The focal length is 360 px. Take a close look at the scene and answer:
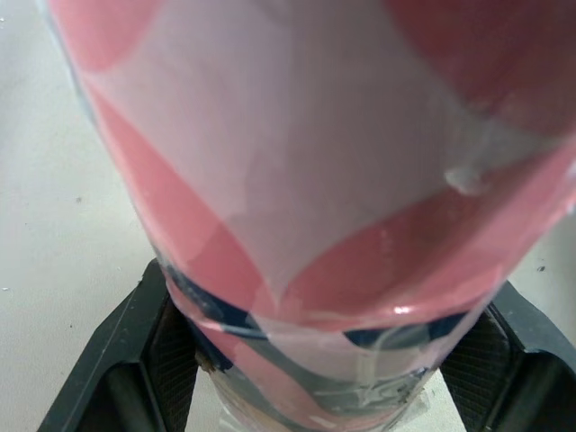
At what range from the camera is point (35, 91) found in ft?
0.457

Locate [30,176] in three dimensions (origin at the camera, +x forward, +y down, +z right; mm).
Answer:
(127, -14, -94)

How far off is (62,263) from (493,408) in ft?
0.418

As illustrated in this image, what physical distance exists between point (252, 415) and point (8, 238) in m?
0.107

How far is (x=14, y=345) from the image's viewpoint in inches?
4.24

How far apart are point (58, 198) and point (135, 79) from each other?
9.2cm

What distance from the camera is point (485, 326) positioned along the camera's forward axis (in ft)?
0.203

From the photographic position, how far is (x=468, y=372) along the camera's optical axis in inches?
2.80

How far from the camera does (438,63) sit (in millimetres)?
53

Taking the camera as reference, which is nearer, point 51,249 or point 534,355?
point 534,355

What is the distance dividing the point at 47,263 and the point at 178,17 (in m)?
0.103

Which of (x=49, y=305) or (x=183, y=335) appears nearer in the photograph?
(x=183, y=335)

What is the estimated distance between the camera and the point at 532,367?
0.061 meters

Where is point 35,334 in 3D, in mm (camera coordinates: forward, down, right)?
(109, 37, -79)

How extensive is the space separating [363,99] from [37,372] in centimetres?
12.1

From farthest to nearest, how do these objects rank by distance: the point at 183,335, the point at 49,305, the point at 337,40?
the point at 49,305 → the point at 183,335 → the point at 337,40

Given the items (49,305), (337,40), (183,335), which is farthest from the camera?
(49,305)

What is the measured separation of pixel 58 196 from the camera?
0.125 metres

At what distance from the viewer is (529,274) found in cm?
12.5

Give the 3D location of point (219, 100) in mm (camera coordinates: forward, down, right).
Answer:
(50, -16, -10)

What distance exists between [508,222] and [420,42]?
0.041 metres

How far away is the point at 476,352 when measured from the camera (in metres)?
0.069

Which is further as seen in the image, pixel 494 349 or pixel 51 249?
pixel 51 249
